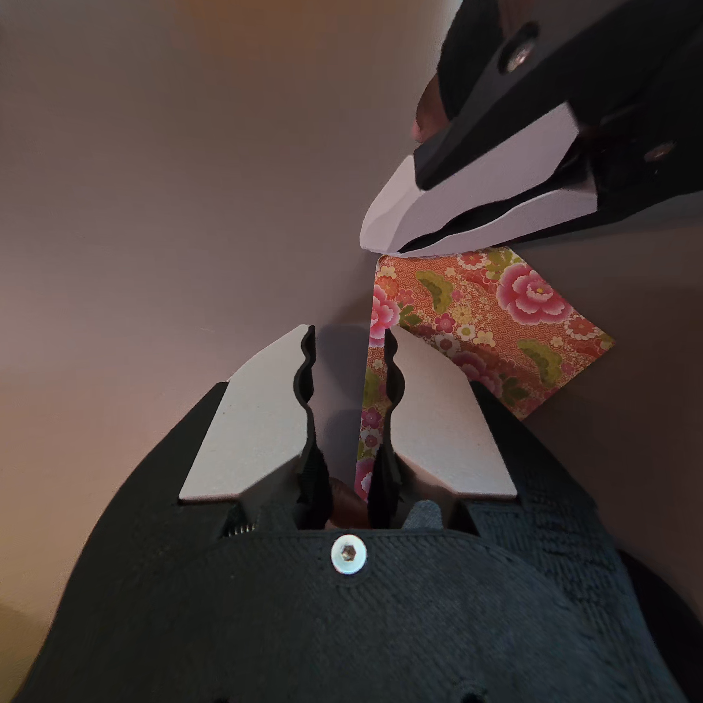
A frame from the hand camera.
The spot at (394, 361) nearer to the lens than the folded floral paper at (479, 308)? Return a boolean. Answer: True
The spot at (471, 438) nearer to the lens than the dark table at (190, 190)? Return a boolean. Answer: True
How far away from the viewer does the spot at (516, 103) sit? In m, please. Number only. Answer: 0.068
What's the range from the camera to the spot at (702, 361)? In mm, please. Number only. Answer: 128
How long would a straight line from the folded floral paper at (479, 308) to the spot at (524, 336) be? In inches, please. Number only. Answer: 0.9
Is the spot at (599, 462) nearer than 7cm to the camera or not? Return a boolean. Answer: False
